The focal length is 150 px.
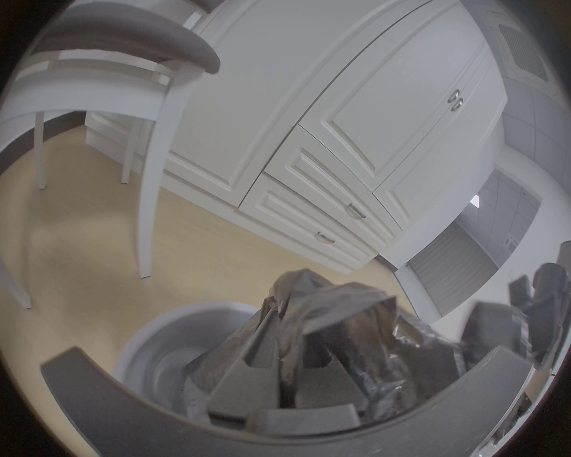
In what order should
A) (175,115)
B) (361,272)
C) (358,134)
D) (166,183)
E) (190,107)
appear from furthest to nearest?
(361,272), (166,183), (358,134), (190,107), (175,115)

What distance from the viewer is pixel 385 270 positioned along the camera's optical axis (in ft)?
5.891

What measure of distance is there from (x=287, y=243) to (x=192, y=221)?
0.414 m

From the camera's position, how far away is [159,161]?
147mm

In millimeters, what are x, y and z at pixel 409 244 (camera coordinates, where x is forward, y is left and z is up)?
(1699, -1645, -194)

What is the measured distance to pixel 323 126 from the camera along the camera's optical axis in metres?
0.411

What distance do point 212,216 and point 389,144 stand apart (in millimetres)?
725

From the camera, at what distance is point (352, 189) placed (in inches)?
21.49

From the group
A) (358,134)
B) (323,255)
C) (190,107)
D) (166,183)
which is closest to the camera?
(190,107)

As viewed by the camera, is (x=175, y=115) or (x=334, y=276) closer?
(x=175, y=115)

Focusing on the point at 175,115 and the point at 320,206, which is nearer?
the point at 175,115

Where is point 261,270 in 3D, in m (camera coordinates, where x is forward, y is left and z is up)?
(0.548, 0.088, -0.150)

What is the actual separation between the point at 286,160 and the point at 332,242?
440 millimetres

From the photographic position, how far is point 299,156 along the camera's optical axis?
461mm

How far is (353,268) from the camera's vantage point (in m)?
0.896

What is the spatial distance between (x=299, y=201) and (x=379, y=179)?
33.4 centimetres

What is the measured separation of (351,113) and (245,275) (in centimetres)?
62.0

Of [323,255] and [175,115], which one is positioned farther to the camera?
[323,255]

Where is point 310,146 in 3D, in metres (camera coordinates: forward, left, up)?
(0.442, -0.079, 0.259)

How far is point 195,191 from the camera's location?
516 mm

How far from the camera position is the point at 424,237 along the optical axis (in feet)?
5.494

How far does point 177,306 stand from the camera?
29.3cm

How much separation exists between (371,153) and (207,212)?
65.7cm
